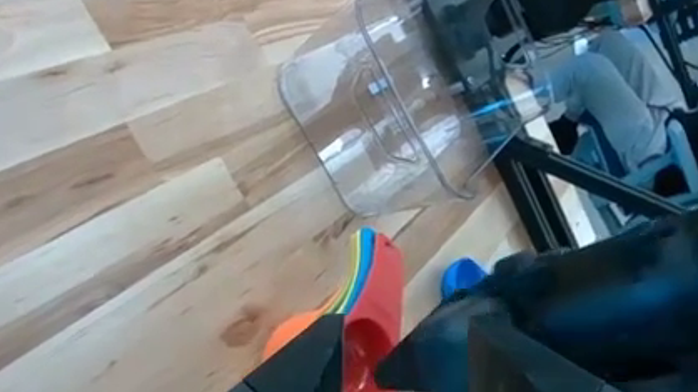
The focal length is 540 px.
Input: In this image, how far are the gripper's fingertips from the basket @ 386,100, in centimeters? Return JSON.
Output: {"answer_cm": 28.9}
